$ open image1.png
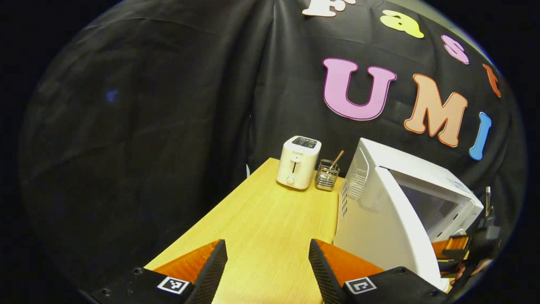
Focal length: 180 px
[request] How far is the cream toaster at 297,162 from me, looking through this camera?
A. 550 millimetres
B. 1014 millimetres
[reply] A
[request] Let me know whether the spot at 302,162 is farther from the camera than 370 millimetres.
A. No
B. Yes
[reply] B
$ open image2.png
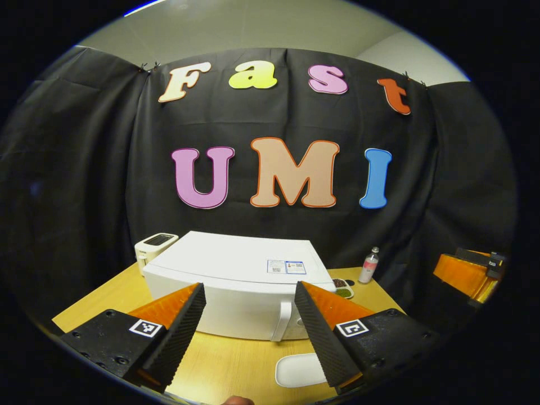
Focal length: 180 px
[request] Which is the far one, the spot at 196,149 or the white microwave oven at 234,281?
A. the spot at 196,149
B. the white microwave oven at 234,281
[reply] A
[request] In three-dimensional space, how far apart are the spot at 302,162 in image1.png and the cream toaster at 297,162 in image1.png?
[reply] 17 millimetres
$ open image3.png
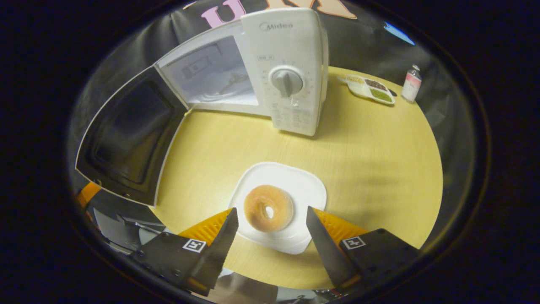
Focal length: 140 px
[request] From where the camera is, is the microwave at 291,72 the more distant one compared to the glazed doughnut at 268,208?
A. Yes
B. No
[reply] B
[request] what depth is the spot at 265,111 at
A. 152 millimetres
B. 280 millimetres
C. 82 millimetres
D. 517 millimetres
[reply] B
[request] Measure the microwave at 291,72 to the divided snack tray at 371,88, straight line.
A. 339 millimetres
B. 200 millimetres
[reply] A
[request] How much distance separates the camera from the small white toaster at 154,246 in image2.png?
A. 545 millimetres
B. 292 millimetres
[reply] A
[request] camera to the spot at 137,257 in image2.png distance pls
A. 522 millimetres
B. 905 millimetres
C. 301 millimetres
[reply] A
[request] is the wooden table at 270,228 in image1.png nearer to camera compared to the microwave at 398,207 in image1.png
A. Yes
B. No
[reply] B
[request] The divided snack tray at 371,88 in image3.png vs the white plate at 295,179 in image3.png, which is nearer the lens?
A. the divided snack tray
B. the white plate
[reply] B
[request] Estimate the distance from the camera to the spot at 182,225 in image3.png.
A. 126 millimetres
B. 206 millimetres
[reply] B
